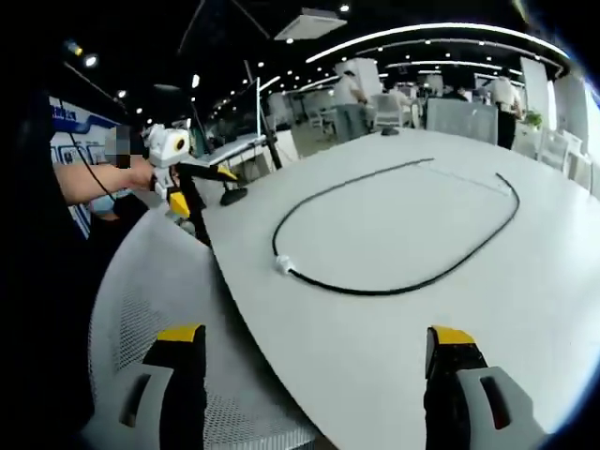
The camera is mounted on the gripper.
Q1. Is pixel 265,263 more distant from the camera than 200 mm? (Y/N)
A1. Y

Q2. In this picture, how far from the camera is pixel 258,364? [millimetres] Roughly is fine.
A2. 188 mm

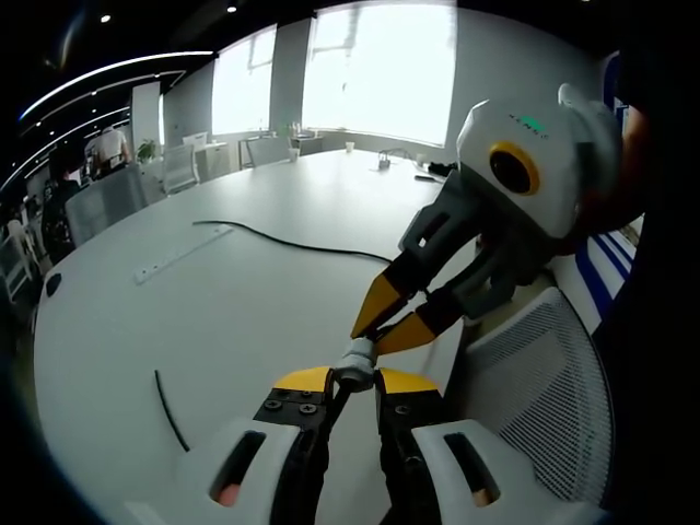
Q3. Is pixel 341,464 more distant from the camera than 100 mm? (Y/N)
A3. Y

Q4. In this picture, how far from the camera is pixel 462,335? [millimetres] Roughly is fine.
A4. 342 mm

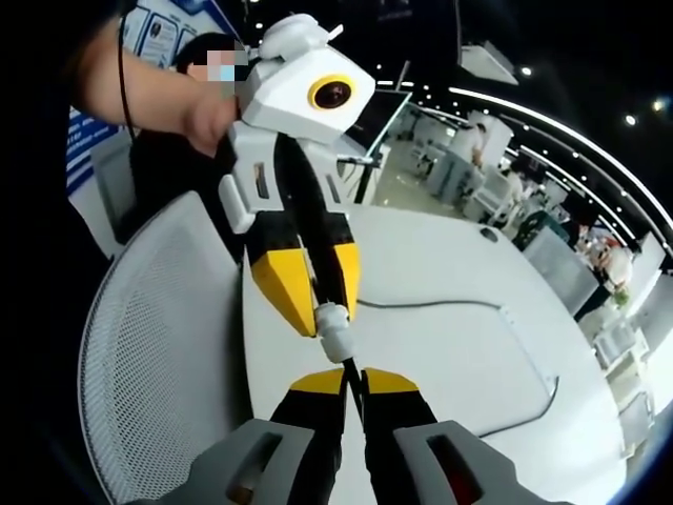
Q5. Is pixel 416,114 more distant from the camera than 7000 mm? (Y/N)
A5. N

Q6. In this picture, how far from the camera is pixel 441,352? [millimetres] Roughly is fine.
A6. 343 mm

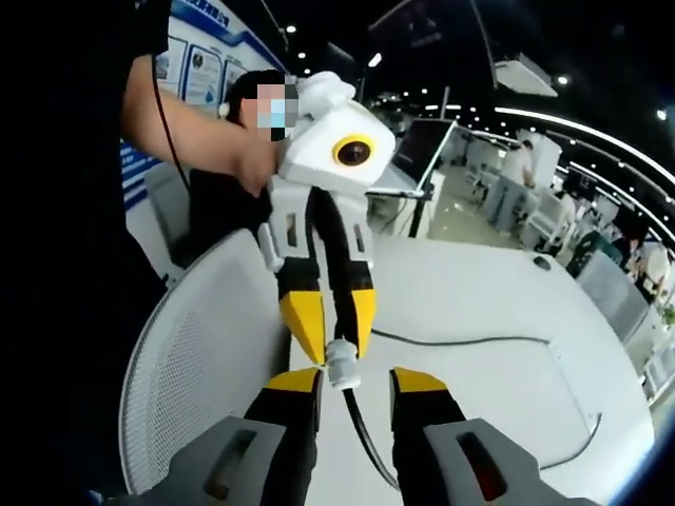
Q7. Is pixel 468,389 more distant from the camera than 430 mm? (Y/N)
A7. N

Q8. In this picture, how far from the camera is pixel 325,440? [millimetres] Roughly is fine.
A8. 217 mm

